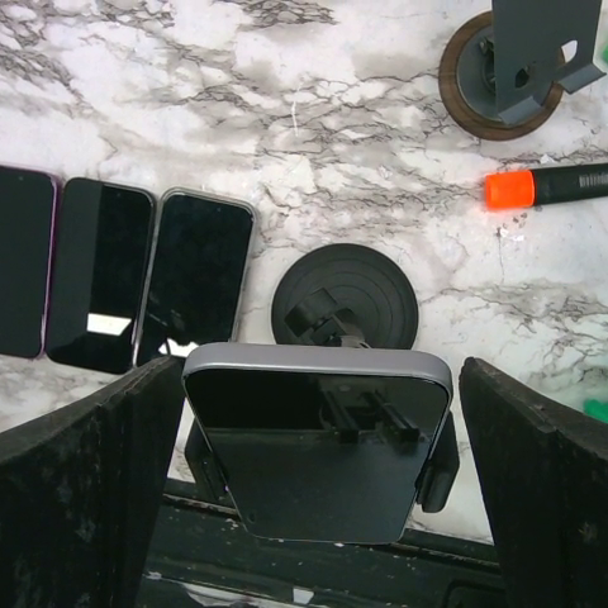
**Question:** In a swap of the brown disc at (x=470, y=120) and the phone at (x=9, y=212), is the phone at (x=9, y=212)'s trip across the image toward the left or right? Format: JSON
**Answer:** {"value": "right"}

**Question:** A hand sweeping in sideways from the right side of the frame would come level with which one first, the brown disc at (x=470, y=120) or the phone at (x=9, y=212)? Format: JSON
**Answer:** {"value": "the brown disc"}

